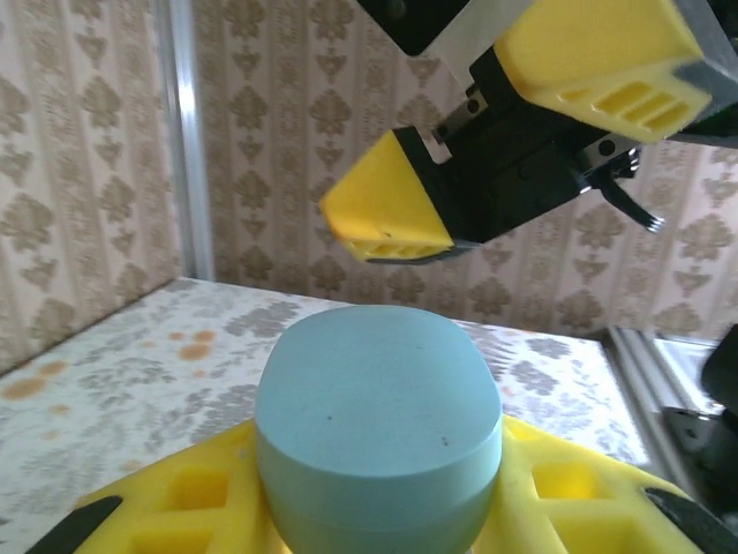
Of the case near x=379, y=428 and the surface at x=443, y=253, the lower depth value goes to the case near x=379, y=428.
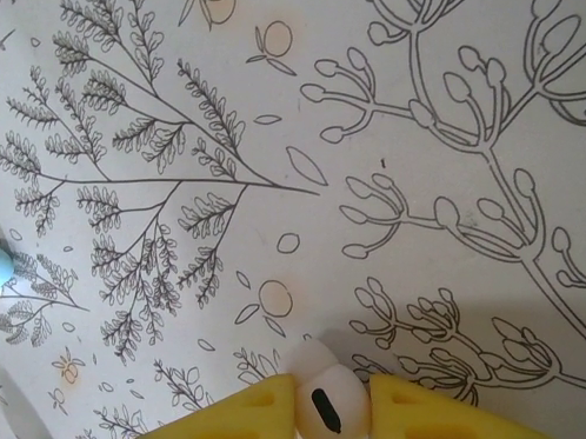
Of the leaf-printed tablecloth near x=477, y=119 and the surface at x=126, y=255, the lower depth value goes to the leaf-printed tablecloth near x=477, y=119.
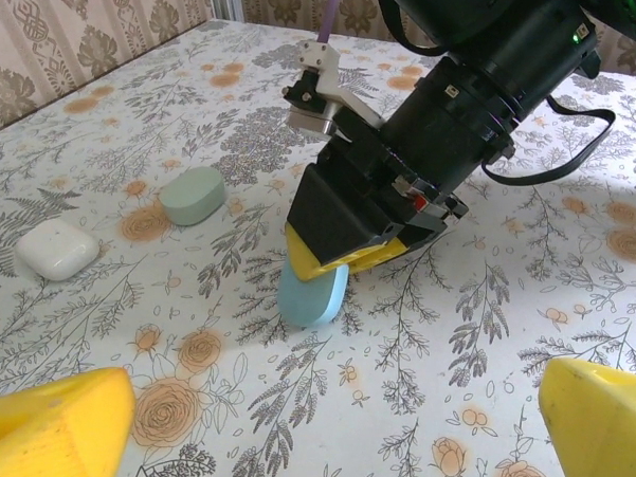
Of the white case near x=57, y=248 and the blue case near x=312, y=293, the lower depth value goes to the blue case.
